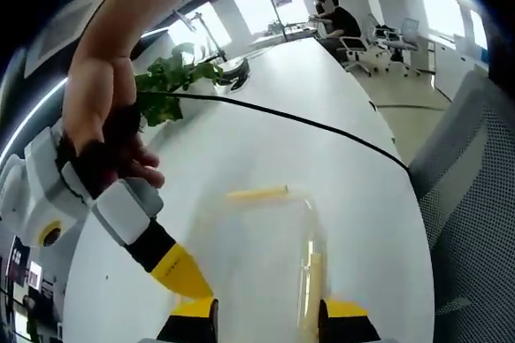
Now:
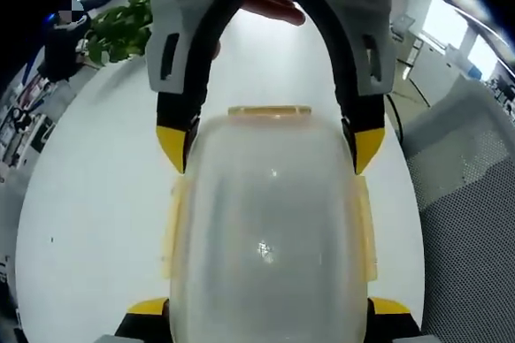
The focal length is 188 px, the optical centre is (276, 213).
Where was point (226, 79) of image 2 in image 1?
[243, 146]
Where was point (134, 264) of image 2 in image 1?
[172, 306]
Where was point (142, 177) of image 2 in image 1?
[180, 239]
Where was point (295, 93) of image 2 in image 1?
[302, 152]
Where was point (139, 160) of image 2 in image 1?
[177, 225]
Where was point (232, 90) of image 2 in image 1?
[248, 158]
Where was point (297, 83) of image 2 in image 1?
[304, 140]
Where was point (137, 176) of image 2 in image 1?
[176, 238]
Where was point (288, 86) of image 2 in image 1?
[295, 146]
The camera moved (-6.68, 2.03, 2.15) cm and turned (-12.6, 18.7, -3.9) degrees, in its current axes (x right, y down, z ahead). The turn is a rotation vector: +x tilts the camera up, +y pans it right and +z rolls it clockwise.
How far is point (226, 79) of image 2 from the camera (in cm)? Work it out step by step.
Match in image 1: (243, 146)
Lens distortion: too large to triangulate
Depth ~ 24.3 cm
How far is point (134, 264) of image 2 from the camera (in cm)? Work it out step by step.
Match in image 1: (172, 306)
Lens distortion: too large to triangulate
Depth ~ 15.3 cm
